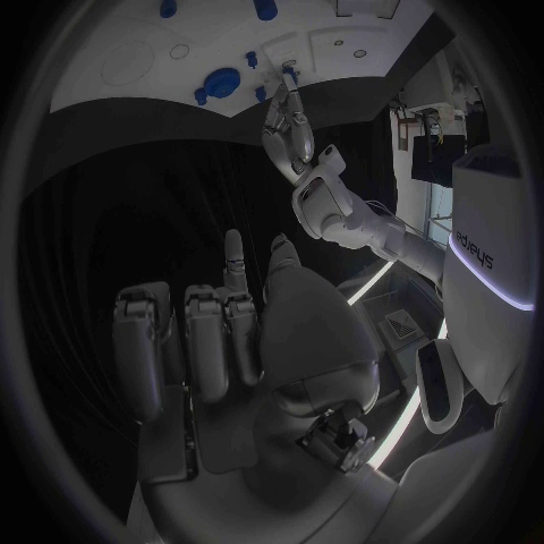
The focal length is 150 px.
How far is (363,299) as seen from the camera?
2.532 m

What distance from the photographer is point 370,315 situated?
2.368 m

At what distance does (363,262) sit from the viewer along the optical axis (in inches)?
58.74

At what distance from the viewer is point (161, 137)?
0.254 m

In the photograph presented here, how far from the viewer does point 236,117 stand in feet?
1.069

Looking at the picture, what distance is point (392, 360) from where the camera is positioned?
1.886 metres

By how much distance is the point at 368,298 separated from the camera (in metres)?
2.537

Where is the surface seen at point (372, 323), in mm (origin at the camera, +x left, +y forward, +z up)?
(-1836, 2287, -751)

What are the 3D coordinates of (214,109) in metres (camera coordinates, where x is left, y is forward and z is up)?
(0.116, 0.247, 0.279)

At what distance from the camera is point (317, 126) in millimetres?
547

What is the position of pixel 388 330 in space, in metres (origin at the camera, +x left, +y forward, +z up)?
(-2.095, 2.122, -0.838)

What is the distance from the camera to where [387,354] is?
6.528 feet
